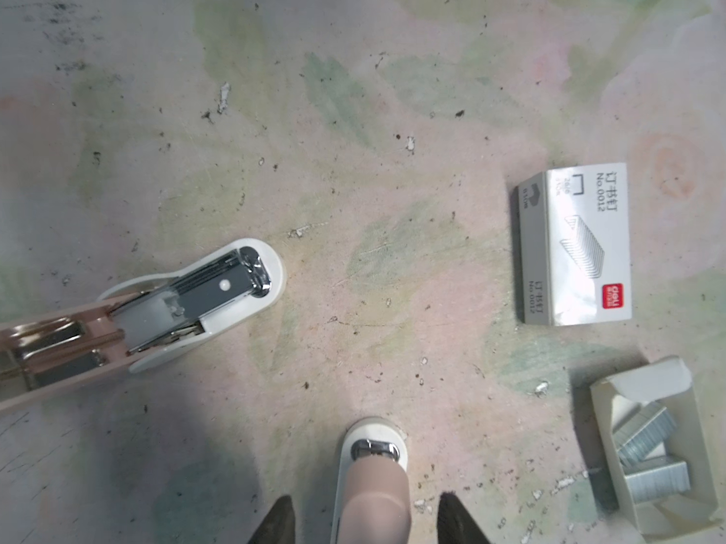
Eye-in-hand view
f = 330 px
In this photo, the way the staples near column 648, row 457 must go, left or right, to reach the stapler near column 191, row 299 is left.
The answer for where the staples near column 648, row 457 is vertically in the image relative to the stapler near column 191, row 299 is down.
